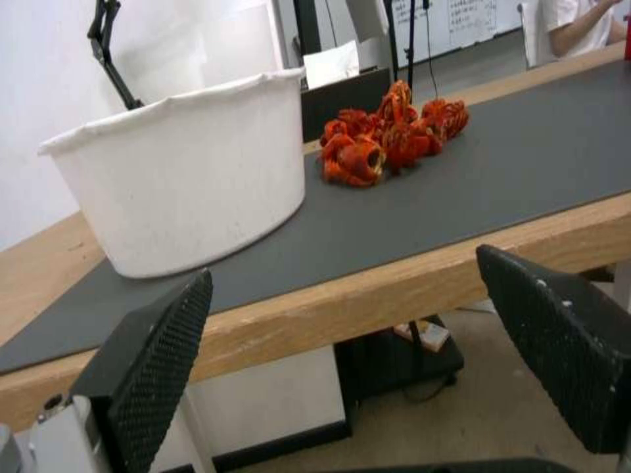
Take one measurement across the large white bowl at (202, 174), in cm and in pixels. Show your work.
Physical size ≈ 17.8 cm
Edge pixels: (84, 213), (302, 143)
Size in the image = √((302 − 84)² + (213 − 143)²) = 229 px
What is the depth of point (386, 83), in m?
0.673
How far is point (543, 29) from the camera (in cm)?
177.6
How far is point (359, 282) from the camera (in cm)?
16.8
